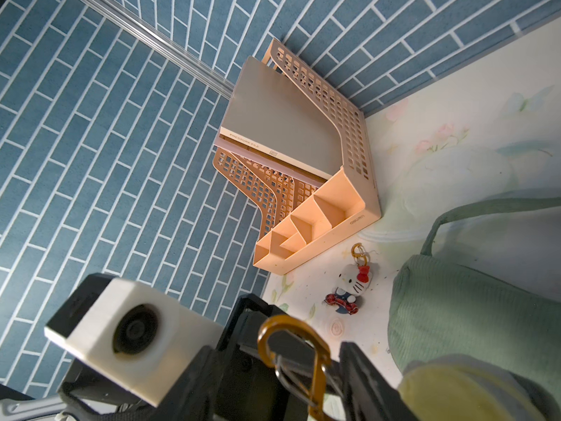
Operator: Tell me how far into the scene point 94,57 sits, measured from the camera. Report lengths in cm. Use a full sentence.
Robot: Point 94,57 appears at a camera distance of 60.1 centimetres.
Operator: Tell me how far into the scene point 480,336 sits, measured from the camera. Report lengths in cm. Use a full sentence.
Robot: Point 480,336 appears at a camera distance of 25.1 centimetres.
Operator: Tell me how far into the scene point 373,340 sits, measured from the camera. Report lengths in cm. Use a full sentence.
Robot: Point 373,340 appears at a camera distance of 35.6 centimetres.
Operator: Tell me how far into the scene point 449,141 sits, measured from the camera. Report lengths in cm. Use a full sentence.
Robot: Point 449,141 appears at a camera distance of 39.1 centimetres.
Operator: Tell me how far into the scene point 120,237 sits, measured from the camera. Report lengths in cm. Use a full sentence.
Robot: Point 120,237 appears at a camera distance of 60.8 centimetres.
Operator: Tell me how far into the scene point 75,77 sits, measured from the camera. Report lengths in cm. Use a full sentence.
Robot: Point 75,77 appears at a camera distance of 58.1 centimetres.
